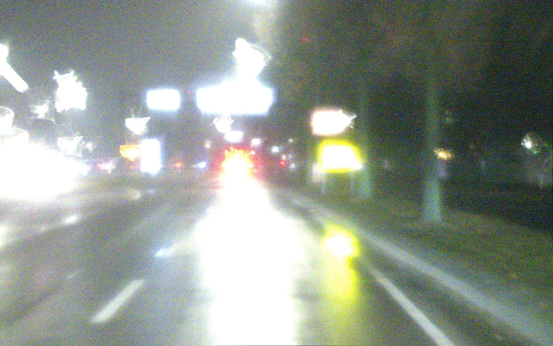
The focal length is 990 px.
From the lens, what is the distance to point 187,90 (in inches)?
2897

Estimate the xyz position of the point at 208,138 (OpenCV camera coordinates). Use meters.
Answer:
(-4.94, -2.27, 73.91)

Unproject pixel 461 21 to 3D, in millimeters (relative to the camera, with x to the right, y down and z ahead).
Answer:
(4018, -3162, 21188)

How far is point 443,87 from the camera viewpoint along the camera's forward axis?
762 inches

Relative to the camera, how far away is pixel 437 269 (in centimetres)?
1230

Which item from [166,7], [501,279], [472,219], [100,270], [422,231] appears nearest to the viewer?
[501,279]

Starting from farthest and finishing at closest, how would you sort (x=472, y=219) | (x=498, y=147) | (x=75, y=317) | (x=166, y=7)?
(x=166, y=7), (x=498, y=147), (x=472, y=219), (x=75, y=317)

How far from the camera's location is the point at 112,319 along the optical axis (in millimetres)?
9376

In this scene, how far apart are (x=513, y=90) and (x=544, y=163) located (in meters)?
9.96

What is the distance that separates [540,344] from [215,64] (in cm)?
6648

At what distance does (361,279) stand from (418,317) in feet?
79.5

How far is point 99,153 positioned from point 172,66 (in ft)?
27.4

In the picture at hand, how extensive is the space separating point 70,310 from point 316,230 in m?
24.1

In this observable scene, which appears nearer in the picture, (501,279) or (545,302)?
(545,302)

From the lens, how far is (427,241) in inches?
641

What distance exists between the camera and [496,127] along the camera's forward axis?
62.3m

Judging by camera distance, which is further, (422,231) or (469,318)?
(422,231)

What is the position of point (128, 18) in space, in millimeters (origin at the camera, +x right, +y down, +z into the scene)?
(-10730, -11008, 72627)

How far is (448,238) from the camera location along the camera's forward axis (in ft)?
57.2

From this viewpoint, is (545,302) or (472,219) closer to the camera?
(545,302)

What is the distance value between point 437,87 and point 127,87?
183 ft

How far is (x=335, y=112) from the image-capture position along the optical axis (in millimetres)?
34999

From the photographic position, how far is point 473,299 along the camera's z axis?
34.1 ft
